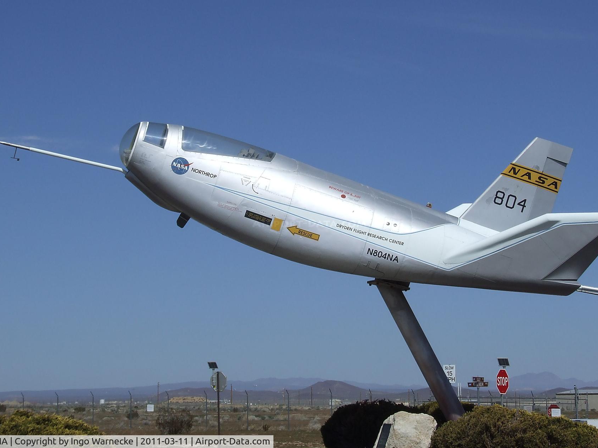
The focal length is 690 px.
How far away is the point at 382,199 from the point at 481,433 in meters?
6.35

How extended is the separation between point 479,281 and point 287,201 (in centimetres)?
549

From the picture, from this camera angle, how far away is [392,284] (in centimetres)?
1857

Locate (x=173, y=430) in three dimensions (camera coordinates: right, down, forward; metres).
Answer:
(-6.02, 9.96, 33.22)

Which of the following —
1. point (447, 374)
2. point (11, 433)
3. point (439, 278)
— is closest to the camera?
point (11, 433)

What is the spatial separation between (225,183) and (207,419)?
23536 millimetres

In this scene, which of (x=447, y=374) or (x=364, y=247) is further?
(x=447, y=374)

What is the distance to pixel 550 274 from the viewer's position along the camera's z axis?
17.8 meters

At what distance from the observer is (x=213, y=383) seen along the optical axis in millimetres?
23985

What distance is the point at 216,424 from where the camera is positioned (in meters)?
40.2

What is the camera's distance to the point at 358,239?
1746 cm

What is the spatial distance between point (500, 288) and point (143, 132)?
10.2 m

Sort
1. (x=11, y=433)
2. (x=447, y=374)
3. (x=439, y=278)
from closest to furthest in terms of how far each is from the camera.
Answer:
(x=11, y=433), (x=439, y=278), (x=447, y=374)

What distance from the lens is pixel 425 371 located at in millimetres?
18389

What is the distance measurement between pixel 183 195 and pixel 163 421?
20870 mm

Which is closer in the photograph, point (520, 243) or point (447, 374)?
point (520, 243)

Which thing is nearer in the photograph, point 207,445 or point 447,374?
point 207,445

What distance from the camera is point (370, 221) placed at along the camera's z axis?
17.6 metres

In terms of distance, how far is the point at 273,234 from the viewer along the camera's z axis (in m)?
17.3

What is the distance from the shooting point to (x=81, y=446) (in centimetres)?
1505

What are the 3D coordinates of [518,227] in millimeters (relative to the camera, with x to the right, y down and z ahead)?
(5686, 92, 17776)

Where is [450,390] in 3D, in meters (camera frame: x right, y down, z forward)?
(4.02, 4.42, 18.21)

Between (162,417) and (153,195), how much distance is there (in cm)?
2753
